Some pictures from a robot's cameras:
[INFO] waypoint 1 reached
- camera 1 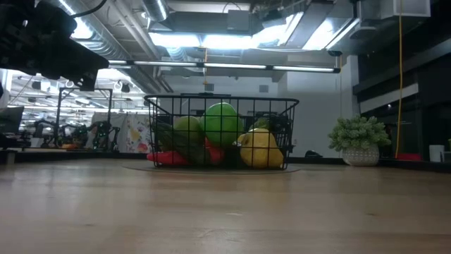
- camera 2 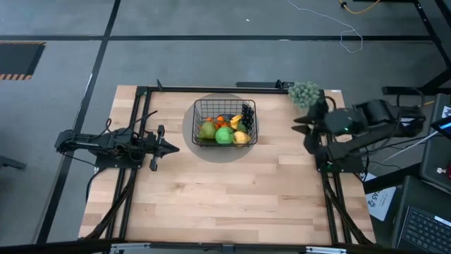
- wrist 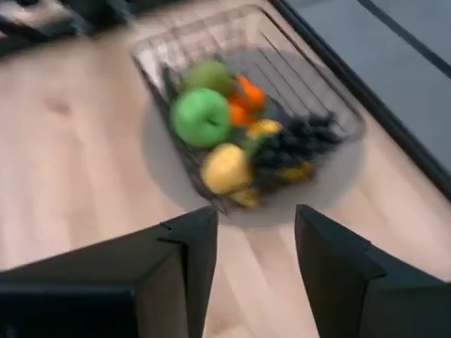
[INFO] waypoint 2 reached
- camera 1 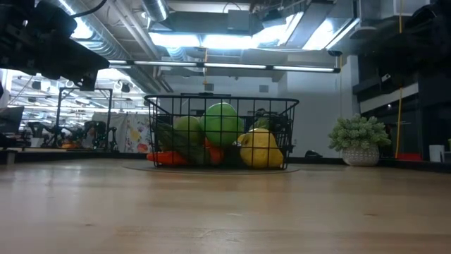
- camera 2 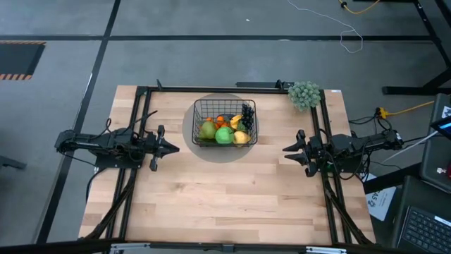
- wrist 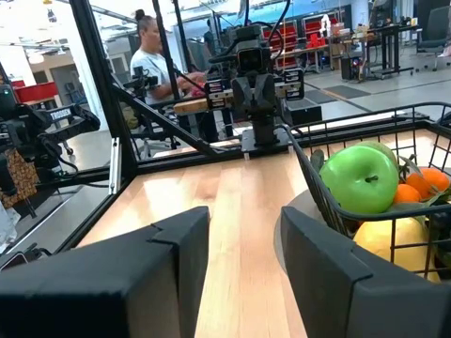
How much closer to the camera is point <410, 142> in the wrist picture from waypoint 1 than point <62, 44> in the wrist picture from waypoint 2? 3.868 m.
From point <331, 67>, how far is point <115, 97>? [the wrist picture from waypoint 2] ~5.149 m.
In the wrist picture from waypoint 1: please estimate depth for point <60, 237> ~0.428 m.
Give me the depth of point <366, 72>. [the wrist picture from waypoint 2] ~4.985 m.
